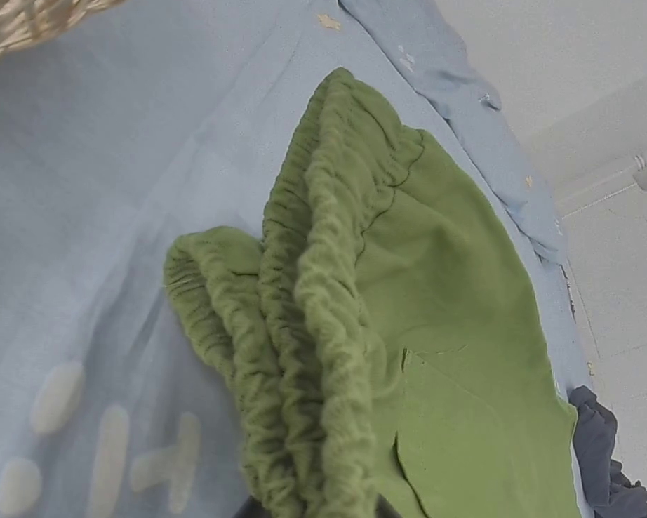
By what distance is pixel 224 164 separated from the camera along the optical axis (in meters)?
0.137

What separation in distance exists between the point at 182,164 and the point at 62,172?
4.2cm

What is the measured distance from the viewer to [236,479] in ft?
0.284

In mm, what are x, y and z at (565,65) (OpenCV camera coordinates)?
(1046, -865, 1327)

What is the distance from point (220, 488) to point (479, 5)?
1.670 metres

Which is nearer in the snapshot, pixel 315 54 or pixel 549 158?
pixel 315 54

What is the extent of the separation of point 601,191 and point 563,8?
0.767 metres

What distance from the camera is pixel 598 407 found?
1.597 feet

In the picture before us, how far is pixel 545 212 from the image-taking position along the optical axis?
2.392 feet

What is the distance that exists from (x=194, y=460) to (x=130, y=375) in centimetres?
2.7

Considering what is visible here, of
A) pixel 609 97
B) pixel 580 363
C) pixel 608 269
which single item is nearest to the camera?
pixel 580 363

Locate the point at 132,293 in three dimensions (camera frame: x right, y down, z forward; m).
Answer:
(-0.050, 0.008, 0.089)

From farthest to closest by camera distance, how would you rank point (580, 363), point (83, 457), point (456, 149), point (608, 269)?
point (608, 269), point (580, 363), point (456, 149), point (83, 457)

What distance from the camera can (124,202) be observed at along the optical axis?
0.320 ft

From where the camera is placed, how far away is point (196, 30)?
0.165 meters

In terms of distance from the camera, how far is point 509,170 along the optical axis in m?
0.622

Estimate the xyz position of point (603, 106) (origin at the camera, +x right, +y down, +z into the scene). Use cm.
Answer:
(126.6, -72.6, 136.6)

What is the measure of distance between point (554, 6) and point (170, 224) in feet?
5.718

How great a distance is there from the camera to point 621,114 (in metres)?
1.261

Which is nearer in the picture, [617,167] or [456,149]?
[456,149]

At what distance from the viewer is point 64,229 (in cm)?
8.1

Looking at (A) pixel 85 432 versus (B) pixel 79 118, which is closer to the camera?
(A) pixel 85 432

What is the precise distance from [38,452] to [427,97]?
1.826 feet
